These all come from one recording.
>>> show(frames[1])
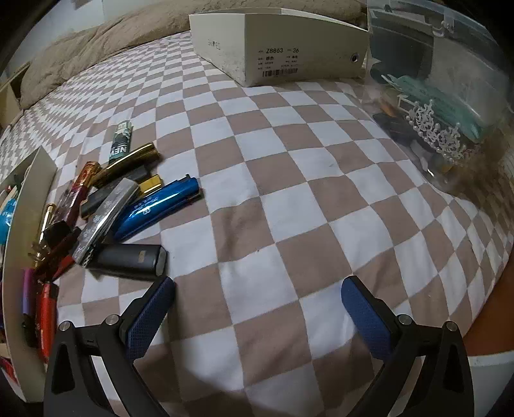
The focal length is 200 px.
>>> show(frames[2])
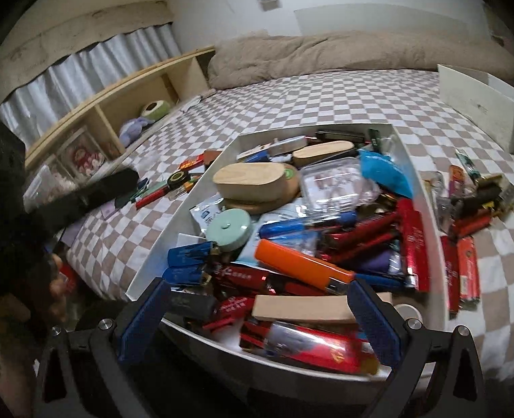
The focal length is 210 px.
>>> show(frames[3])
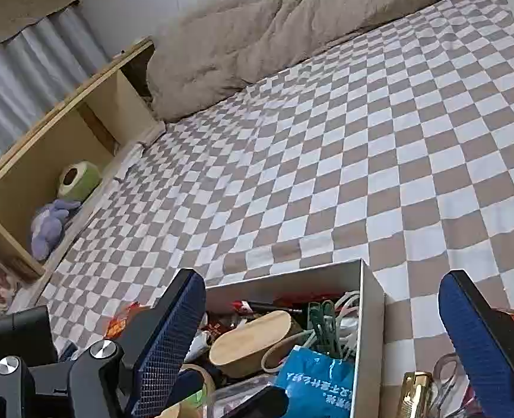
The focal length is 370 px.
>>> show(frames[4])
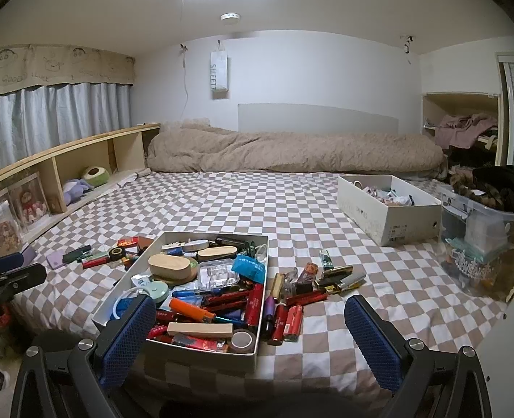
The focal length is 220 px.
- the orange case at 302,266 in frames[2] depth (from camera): 14 centimeters.
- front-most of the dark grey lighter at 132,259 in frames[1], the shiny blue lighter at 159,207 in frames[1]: The dark grey lighter.
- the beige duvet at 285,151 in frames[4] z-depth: 124 centimeters.
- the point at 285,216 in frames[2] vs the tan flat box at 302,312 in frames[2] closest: The tan flat box at 302,312 in frames[2].
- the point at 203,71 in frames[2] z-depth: 104 centimeters.
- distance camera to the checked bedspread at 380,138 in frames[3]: 47 centimeters.
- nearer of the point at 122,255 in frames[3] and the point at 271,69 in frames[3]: The point at 122,255 in frames[3].
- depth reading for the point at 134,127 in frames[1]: 19 centimeters.
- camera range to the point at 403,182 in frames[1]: 15 centimeters.
